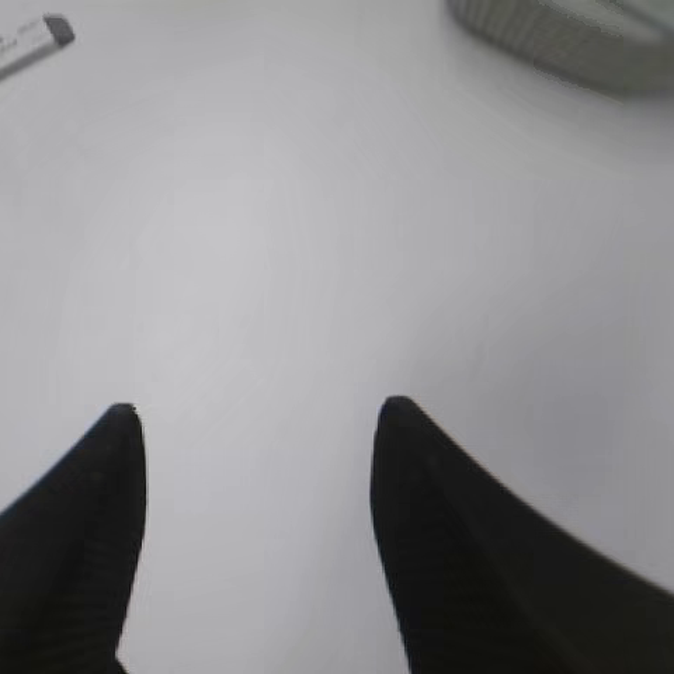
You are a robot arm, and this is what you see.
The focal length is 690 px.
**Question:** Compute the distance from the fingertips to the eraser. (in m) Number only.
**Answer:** 0.313

